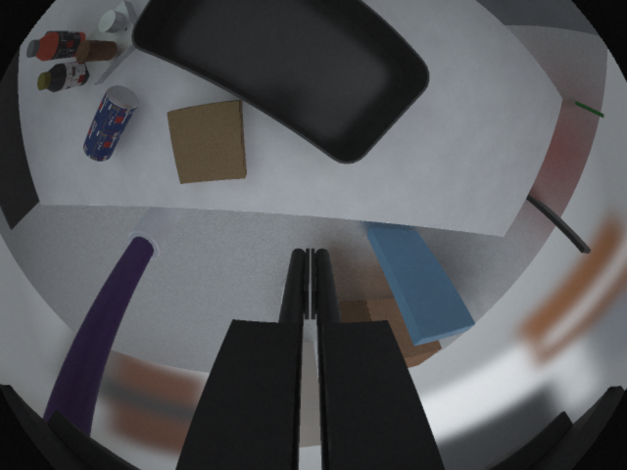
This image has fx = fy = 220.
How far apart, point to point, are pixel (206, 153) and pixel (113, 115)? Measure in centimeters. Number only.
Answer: 17.5
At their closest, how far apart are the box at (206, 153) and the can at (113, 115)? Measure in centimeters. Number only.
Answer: 6.0
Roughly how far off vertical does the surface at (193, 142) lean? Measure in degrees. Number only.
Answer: 90
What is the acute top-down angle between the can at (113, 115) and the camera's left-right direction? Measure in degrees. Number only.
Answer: 37
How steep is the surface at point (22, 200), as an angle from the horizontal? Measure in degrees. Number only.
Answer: 90
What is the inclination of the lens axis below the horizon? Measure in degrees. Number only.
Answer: 51
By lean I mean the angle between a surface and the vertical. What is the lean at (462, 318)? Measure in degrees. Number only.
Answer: 0
